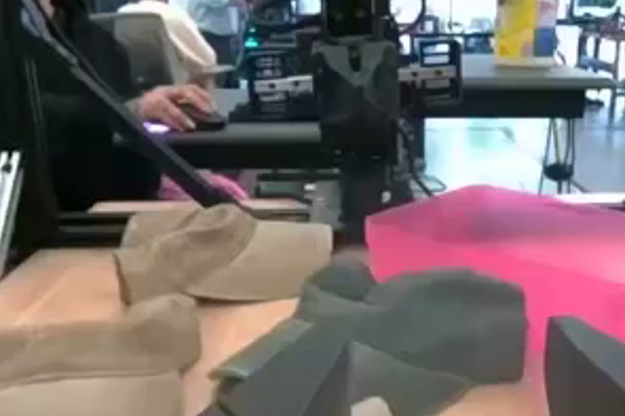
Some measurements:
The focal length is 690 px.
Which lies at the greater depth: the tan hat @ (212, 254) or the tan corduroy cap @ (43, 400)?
The tan hat
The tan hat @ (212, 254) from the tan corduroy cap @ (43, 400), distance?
24.2 centimetres
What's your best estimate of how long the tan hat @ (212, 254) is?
18.8 centimetres
